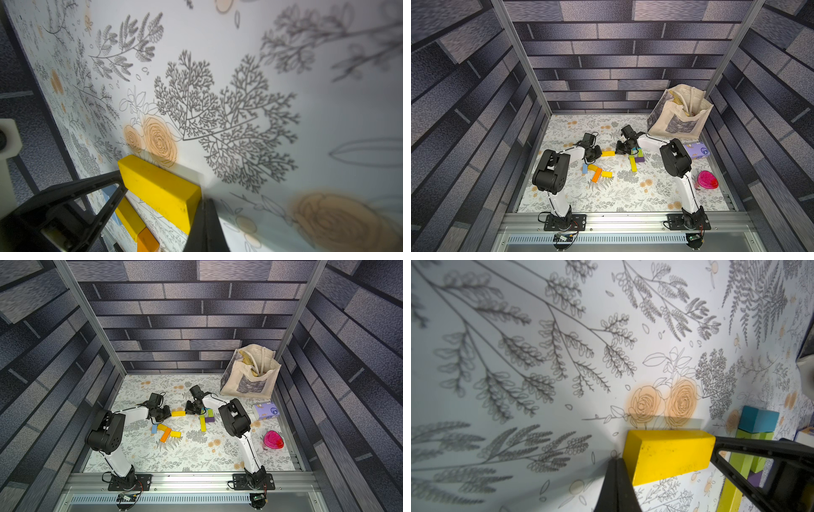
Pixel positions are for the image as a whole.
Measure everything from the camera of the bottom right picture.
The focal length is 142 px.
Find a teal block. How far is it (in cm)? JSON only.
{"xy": [758, 421], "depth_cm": 17.6}
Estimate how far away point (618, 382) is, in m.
0.087
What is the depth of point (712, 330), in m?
0.123
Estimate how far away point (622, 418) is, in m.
0.093
